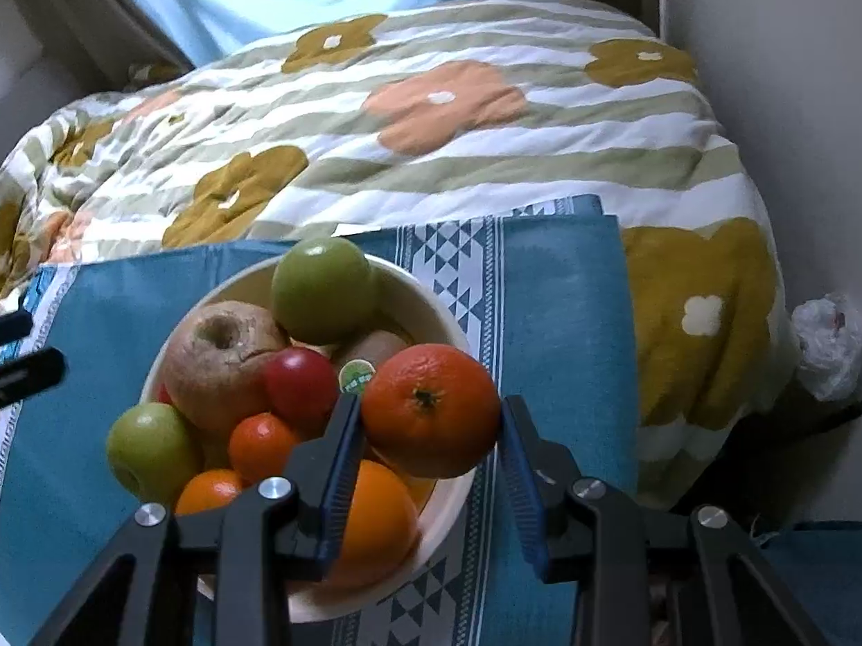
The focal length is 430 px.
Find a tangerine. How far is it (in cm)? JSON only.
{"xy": [432, 401], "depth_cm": 10.5}
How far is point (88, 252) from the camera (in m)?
0.720
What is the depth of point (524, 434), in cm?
9.7
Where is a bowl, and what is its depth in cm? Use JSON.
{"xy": [409, 304], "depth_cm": 22.1}
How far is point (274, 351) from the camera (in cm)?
19.0
